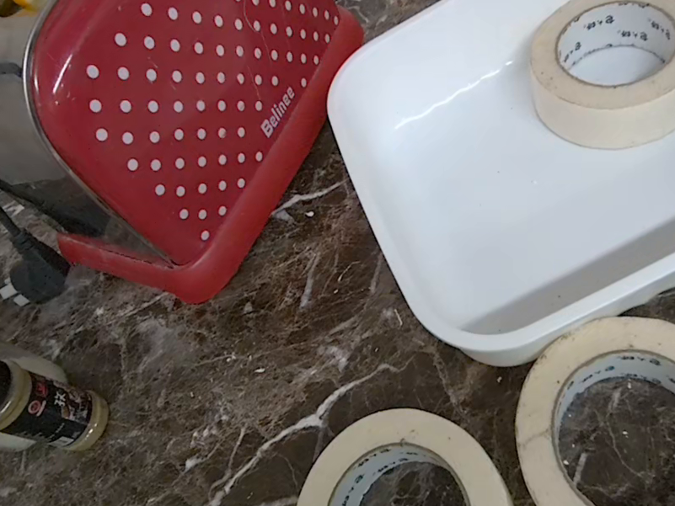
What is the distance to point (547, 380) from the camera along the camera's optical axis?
285mm

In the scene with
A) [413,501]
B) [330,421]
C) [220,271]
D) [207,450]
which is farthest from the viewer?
[220,271]

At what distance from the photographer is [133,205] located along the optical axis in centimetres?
36.7

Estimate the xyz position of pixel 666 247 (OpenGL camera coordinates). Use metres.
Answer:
(0.203, 0.003, -0.325)

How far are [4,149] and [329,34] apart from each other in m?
0.246

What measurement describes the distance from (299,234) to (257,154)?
6.5 centimetres

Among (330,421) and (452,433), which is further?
(330,421)

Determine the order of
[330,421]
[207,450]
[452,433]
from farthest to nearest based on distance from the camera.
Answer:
[207,450], [330,421], [452,433]

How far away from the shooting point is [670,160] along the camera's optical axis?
0.350 meters

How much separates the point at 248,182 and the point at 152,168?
7.8 cm

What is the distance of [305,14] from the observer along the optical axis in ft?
1.468

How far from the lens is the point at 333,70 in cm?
47.5

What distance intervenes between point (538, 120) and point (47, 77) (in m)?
0.310

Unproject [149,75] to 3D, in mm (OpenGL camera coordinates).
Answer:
(-107, 98, -351)

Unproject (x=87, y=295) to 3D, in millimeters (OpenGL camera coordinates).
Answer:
(-204, -33, -507)

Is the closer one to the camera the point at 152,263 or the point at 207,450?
the point at 207,450

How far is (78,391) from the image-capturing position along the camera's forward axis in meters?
0.422

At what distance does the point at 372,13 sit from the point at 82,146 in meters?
0.318

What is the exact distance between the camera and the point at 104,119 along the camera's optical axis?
1.105 ft

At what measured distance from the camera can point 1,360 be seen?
1.239ft

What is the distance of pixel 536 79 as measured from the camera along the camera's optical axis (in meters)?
0.376

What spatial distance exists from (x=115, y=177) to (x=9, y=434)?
17.4 centimetres

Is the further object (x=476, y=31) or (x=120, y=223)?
(x=476, y=31)
